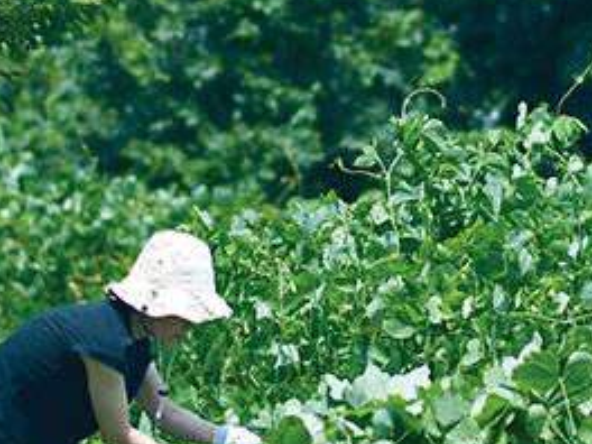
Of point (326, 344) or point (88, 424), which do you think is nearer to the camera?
point (88, 424)

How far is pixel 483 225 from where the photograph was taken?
868cm

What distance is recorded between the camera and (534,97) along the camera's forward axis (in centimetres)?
3253

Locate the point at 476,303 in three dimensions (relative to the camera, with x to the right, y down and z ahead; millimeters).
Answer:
(540, 245, 7741)

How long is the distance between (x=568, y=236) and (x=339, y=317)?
79 cm

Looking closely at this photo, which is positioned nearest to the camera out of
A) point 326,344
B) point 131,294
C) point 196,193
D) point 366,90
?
point 131,294

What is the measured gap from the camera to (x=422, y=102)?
31.4m

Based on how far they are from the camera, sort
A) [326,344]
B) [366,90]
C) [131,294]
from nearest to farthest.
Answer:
1. [131,294]
2. [326,344]
3. [366,90]

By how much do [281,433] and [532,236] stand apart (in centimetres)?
198

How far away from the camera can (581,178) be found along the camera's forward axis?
925 centimetres

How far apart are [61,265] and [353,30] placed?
1712cm

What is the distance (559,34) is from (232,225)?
2163 cm

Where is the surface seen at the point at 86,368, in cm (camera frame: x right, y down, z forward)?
(-53, 37, 659)

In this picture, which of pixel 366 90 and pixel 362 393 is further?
pixel 366 90

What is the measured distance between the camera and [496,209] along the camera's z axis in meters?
8.93

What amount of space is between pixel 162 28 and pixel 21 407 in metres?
25.3

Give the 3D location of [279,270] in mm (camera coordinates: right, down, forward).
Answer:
(-60, 171, 9194)

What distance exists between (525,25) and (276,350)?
23.8 metres

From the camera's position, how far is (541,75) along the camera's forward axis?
32.4m

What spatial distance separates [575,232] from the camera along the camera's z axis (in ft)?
27.9

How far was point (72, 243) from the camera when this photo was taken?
16663mm

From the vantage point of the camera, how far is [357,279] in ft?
28.6
